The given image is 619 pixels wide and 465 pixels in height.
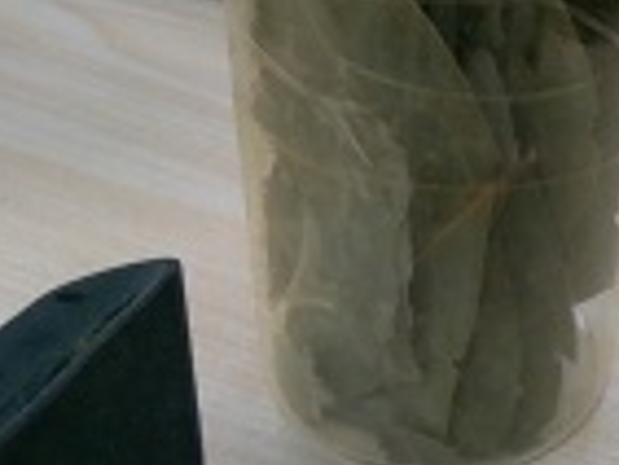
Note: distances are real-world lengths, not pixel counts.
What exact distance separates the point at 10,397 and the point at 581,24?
80 millimetres

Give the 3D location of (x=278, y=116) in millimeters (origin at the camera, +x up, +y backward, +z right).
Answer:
(16, -134, -4)

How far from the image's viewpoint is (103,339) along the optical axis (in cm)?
8.0

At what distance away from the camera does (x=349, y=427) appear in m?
0.160

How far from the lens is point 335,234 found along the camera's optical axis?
13.8 centimetres

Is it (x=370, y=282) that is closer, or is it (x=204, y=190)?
(x=370, y=282)

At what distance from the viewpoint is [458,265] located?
0.136 metres

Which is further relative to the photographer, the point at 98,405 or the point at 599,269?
the point at 599,269

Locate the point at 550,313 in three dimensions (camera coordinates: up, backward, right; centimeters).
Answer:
(-1.3, -14.4, 3.7)

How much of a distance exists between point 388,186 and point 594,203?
31 mm

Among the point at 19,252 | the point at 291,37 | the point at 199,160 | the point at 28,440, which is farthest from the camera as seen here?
the point at 199,160

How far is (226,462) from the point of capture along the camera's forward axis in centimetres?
16.6

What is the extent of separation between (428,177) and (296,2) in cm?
2.8

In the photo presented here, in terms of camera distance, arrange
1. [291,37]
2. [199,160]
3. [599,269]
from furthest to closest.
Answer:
[199,160] → [599,269] → [291,37]

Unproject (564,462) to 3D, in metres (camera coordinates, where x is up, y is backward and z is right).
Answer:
(-0.040, -0.160, 0.044)

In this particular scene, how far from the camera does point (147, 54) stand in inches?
11.21

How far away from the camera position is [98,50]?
0.287 metres

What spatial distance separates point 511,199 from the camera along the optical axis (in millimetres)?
130

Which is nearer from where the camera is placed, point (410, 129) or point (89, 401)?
point (89, 401)

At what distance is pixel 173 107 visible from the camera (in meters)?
0.260

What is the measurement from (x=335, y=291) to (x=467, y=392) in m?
0.027

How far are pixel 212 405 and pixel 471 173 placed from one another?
74 mm
